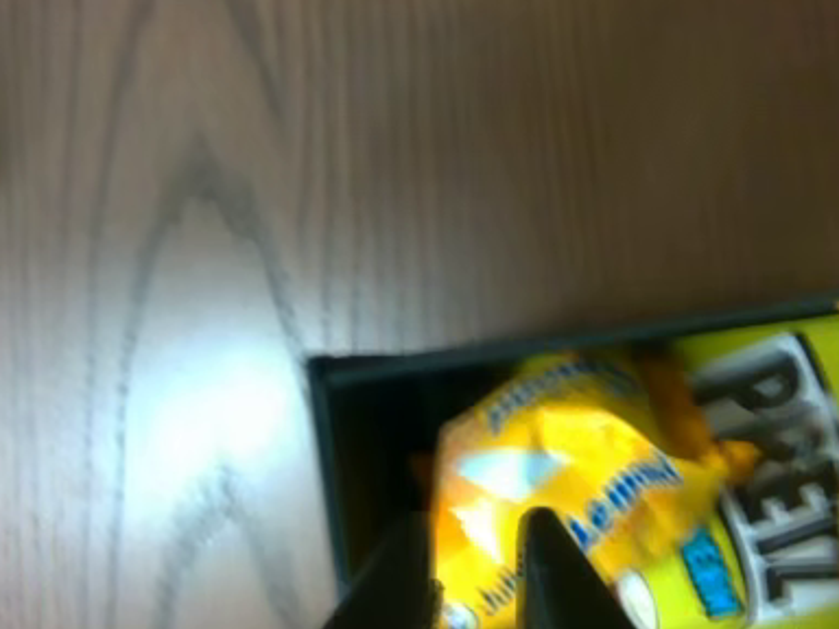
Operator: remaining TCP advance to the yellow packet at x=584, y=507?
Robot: Roughly 3.6 cm ahead of the tips.
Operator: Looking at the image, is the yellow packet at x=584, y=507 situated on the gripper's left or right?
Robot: That's right.
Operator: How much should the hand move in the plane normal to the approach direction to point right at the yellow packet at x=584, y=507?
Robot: Shift 2.2 cm to the right and 2.1 cm down.
